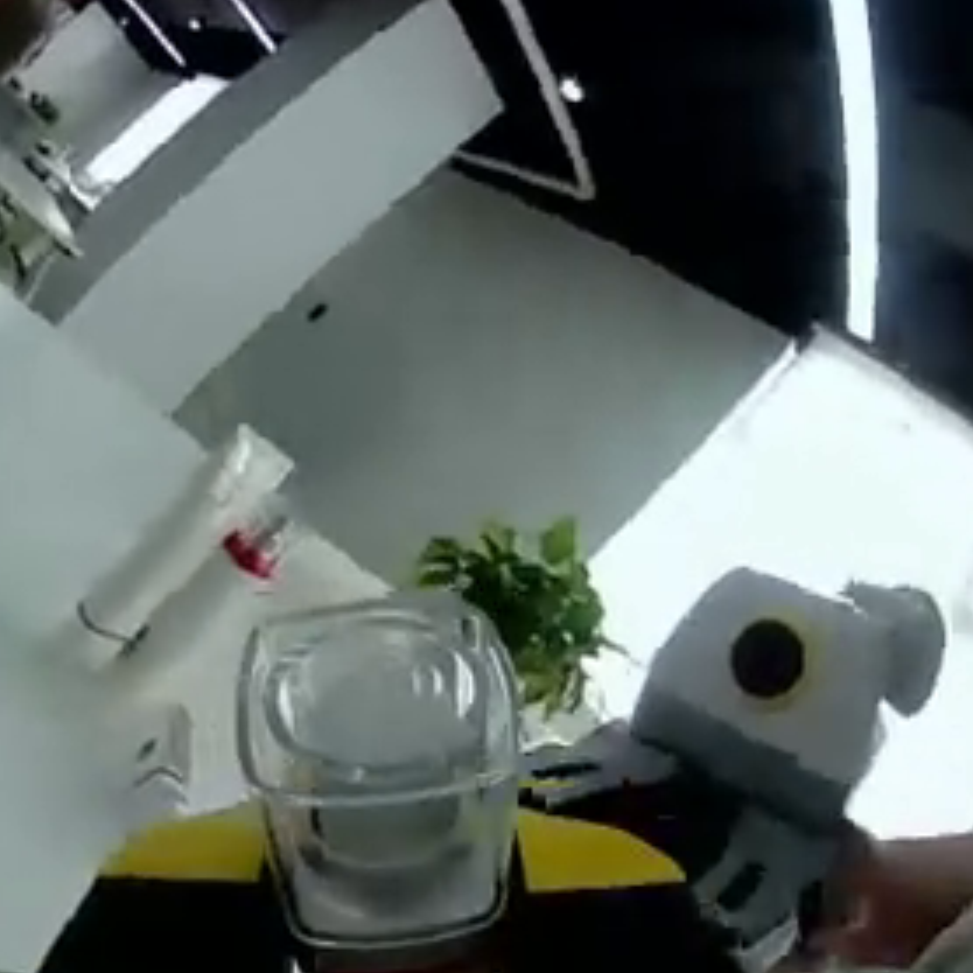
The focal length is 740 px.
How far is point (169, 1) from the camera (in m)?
5.099
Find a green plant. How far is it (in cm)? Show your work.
Pixel: (533, 589)
Opposite edges: (487, 524), (550, 714)
Apparent size = √((550 - 487)² + (714 - 524)²) = 200 px
Real size ≈ 34.3 cm
Distance = focal length × real size / apparent size = 740 × 34.3 / 200 = 126.9 cm
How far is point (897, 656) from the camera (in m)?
0.174
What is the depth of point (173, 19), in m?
5.164
